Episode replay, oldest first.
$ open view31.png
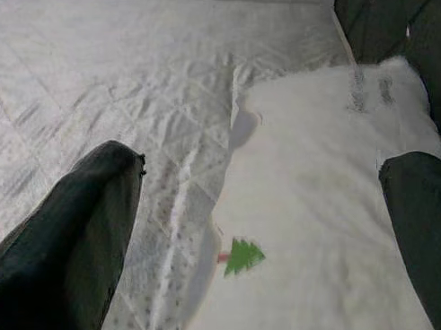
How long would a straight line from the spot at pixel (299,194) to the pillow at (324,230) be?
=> About 5.3 centimetres
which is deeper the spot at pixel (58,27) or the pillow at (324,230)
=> The spot at pixel (58,27)
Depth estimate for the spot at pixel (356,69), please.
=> About 59.7 centimetres
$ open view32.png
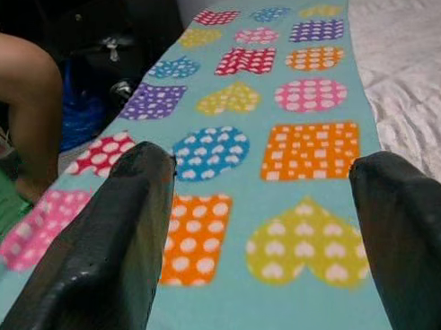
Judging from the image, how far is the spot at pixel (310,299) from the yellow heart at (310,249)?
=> About 6.1 centimetres
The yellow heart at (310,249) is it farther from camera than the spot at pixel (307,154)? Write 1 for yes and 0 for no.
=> 0
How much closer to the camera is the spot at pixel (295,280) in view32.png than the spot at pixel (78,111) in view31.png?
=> 41.1 centimetres
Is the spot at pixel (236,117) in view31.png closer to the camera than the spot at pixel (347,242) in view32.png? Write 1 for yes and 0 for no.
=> 0
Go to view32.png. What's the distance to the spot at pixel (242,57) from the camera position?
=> About 85.7 centimetres
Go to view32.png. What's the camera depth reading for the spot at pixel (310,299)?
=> About 34.5 centimetres
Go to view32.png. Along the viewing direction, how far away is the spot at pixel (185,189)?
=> About 51.3 centimetres
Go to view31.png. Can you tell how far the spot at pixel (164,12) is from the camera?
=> About 121.3 centimetres
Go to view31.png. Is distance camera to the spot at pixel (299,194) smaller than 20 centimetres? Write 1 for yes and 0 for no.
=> 0
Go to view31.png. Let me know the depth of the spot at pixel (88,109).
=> About 78.0 centimetres
